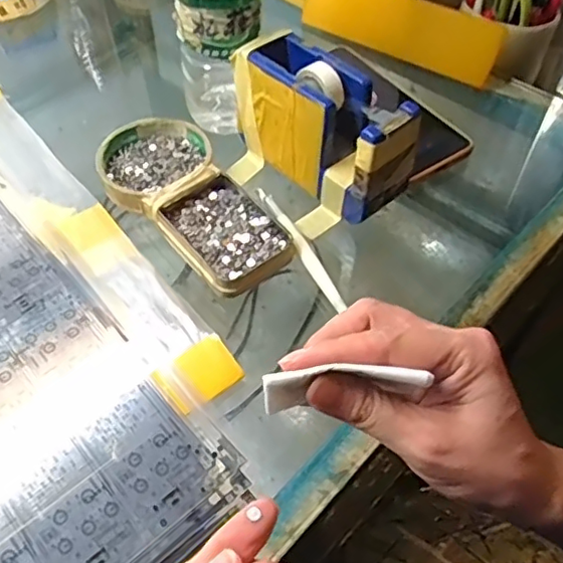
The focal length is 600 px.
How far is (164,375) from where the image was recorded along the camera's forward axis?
336 mm

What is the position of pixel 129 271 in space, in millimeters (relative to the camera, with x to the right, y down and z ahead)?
(-98, -6, 382)

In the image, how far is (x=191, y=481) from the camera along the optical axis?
305 mm

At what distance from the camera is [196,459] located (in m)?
0.311

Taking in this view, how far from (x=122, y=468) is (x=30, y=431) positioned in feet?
0.179

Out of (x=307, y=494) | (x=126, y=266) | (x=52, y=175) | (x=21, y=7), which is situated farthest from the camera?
(x=21, y=7)

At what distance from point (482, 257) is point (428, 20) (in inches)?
9.37

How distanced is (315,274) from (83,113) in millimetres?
534

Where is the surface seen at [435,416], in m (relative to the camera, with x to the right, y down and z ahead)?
(0.064, 0.057, 0.252)

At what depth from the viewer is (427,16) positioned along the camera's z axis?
532 millimetres

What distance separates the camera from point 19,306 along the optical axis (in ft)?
1.193

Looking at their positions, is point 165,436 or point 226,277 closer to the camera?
point 165,436

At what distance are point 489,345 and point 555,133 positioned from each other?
0.352 meters

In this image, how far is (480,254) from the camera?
632 millimetres

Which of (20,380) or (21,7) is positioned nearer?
(20,380)

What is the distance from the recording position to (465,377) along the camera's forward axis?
0.251m

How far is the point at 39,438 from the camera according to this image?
1.021 ft

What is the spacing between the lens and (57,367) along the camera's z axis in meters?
0.337

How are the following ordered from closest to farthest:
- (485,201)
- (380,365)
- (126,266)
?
(380,365) → (126,266) → (485,201)

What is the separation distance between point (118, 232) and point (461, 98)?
0.343m

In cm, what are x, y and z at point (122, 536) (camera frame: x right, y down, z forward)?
(-7.8, 12.5, 28.9)

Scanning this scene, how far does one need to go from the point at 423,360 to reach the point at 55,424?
0.647 ft

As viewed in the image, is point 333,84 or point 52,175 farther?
point 52,175
